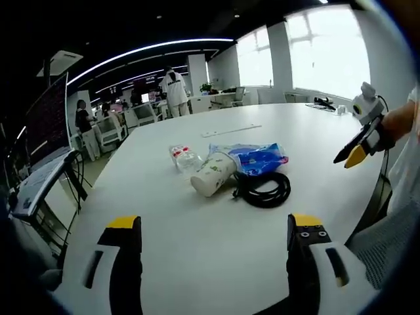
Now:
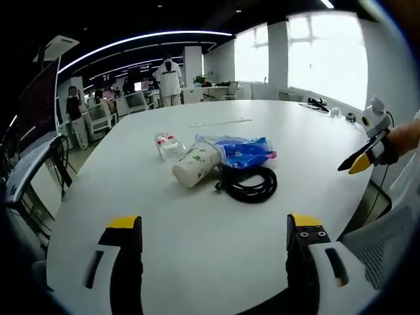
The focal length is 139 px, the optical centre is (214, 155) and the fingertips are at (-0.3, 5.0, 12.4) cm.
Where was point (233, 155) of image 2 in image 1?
[248, 163]
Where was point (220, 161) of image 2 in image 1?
[236, 170]
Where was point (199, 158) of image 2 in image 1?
[216, 168]
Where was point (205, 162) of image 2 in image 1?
[221, 172]
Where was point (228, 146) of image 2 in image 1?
[242, 155]
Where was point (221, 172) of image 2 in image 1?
[237, 180]
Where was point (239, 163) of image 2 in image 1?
[254, 170]
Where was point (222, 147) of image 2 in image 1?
[237, 156]
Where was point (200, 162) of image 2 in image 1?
[217, 172]
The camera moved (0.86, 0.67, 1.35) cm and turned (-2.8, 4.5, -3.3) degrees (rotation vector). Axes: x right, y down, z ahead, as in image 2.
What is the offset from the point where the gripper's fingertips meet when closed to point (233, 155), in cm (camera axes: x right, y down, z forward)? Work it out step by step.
Match in image 1: (248, 163)
Lens distortion: small
Corrected for the turn = (248, 163) rotated by (2.8, -4.5, 3.3) degrees = (236, 158)
Parallax in x = 236 - 233 = 3 px, too small to triangulate
Depth by eye ≈ 30.4 cm
Right of the camera = (x - centre x) · depth / focal length = (233 - 214) · 30.4 / 139 = 4.2 cm
Down from the camera = (y - centre y) · depth / focal length = (155 - 155) · 30.4 / 139 = 0.0 cm
From the fingertips = (right, down, depth) - fingertips = (4.2, 0.0, 30.4) - (-0.3, 5.0, 12.4) = (4.5, -5.0, 18.0) cm
Between the fingers? no
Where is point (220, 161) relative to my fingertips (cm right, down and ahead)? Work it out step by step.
Match in image 1: (236, 170)
Lens distortion: small
Corrected for the turn = (236, 170) rotated by (2.8, -4.5, 3.3) degrees = (224, 164)
Parallax in x = 224 - 220 = 4 px, too small to triangulate
Depth by eye ≈ 27.3 cm
Right of the camera = (x - centre x) · depth / focal length = (220 - 214) · 27.3 / 139 = 1.2 cm
Down from the camera = (y - centre y) · depth / focal length = (161 - 155) · 27.3 / 139 = 1.2 cm
From the fingertips = (right, down, depth) - fingertips = (1.2, 1.2, 27.3) - (-0.3, 5.0, 12.4) = (1.5, -3.8, 14.9) cm
Between the fingers? no
